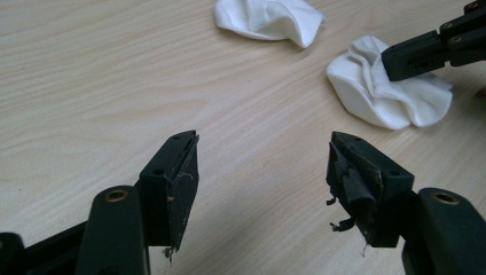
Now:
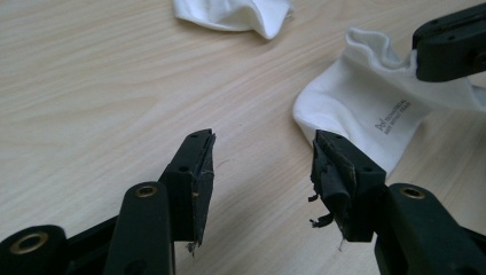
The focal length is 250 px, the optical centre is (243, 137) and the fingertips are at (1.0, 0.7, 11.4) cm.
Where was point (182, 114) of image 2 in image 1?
[229, 115]
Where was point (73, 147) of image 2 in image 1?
[135, 143]
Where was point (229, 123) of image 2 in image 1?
[272, 125]
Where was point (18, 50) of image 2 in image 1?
[83, 57]
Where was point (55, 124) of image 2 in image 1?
[118, 122]
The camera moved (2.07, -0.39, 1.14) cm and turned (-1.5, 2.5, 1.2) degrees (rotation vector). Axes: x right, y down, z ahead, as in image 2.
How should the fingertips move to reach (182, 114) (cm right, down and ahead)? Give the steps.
Same point in image 1: (229, 115)
Lens distortion: small
Without the rotation = (229, 115) rotated by (1.5, -2.5, -1.2) degrees = (217, 109)
Parallax in x = 217 − 182 = 35 px
Pixels from centre = 217 − 243 = -26 px
Depth = (focal length × move right − pixels from centre × move ahead) ÷ parallax = (250 × 2.07 − (-26) × 1.14) ÷ 35 = (517.5 − (-29.64)) ÷ 35 = 547.14 ÷ 35 = 15.6 cm
Right of the camera = (x − centre x) × depth ÷ focal length = (182 − 243) × 15.6 ÷ 250 = -3.8 cm
Down from the camera = (y − centre y) × depth ÷ focal length = (114 − 137) × 15.6 ÷ 250 = -1.4 cm
From the fingertips = (right, down, depth) − fingertips = (-3.8, -1.4, 15.6) − (1.0, 0.7, 11.4) = (-4.8, -2.1, 4.2) cm
Between the fingers? no
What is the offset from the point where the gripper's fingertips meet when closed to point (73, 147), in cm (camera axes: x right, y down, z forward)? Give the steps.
Same point in image 1: (135, 143)
Lens distortion: small
Without the rotation = (135, 143) rotated by (1.5, -2.5, -1.2) degrees = (122, 139)
Parallax in x = 122 − 73 = 49 px
Pixels from centre = 122 − 243 = -121 px
Depth = (focal length × move right − pixels from centre × move ahead) ÷ parallax = (250 × 2.07 − (-121) × 1.14) ÷ 49 = (517.5 − (-137.94)) ÷ 49 = 655.44 ÷ 49 = 13.4 cm
Right of the camera = (x − centre x) × depth ÷ focal length = (73 − 243) × 13.4 ÷ 250 = -9.1 cm
Down from the camera = (y − centre y) × depth ÷ focal length = (147 − 137) × 13.4 ÷ 250 = 0.5 cm
From the fingertips = (right, down, depth) − fingertips = (-9.1, 0.5, 13.4) − (1.0, 0.7, 11.4) = (-10.1, -0.2, 2.0) cm
Between the fingers? no
